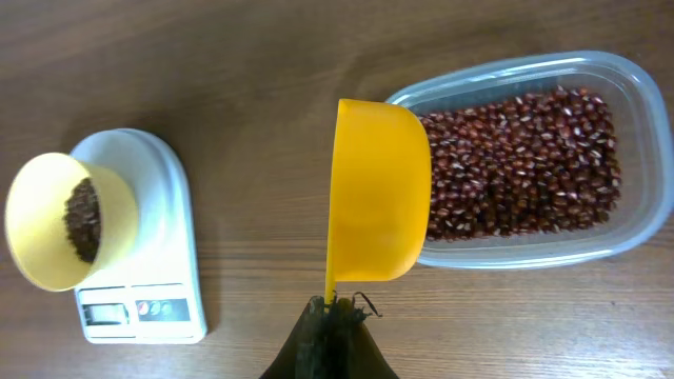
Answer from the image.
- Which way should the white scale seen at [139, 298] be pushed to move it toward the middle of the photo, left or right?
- Right.
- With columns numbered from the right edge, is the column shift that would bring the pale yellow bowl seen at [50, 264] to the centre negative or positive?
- Negative.
